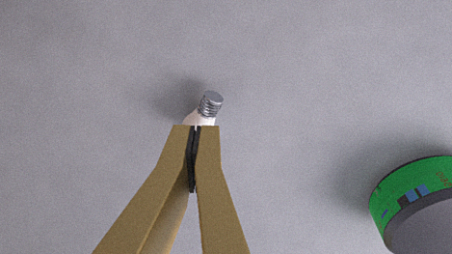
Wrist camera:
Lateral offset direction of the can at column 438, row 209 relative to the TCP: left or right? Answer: right
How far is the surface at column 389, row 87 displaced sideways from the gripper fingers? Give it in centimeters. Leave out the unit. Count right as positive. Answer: 10.9
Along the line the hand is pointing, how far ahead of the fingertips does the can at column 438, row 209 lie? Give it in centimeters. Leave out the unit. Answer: 2.2
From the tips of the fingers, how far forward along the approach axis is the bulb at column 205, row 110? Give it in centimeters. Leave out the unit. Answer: 4.0
